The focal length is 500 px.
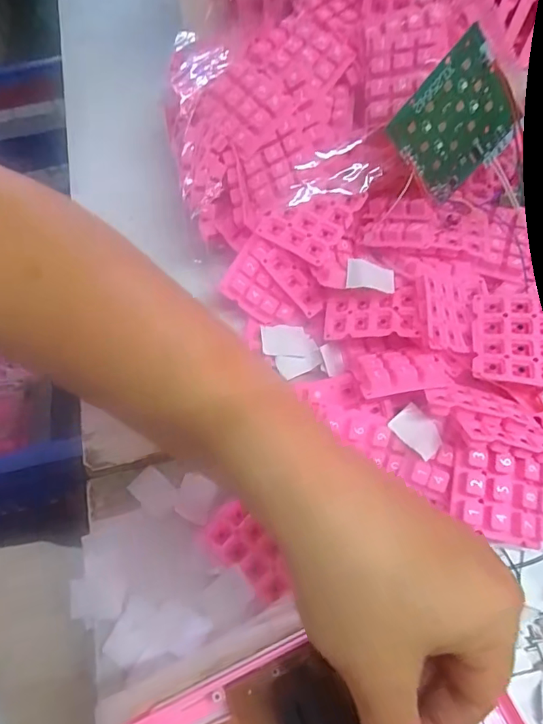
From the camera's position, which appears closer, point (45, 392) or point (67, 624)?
point (67, 624)

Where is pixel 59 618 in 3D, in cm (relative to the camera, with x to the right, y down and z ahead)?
(-13.7, 16.6, 32.0)

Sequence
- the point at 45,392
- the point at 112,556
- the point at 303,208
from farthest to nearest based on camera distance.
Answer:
the point at 45,392 > the point at 303,208 > the point at 112,556

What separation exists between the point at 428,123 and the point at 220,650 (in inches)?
11.89

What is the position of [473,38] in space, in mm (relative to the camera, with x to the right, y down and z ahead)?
(110, -177, 271)

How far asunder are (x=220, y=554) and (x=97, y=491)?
90 millimetres

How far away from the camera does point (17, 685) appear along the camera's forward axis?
301 mm

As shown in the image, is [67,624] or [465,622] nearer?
[465,622]

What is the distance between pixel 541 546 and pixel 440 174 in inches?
8.83

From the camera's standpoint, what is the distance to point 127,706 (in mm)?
224

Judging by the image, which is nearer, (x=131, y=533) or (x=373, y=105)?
(x=131, y=533)

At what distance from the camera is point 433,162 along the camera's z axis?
0.301 meters

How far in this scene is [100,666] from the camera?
0.261 m

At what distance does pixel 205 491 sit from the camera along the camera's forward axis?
301mm

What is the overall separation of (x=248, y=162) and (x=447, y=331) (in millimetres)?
173

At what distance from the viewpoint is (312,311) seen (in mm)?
328

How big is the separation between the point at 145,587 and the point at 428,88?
1.062ft

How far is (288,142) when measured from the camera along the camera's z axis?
0.326m

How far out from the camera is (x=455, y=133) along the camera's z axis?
0.296 meters

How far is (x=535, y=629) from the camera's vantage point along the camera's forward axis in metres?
0.262

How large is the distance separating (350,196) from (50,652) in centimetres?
34.2

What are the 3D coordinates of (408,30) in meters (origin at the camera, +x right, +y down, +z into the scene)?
(0.091, -0.220, 0.330)

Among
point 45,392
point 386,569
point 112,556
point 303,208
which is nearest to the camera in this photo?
point 386,569
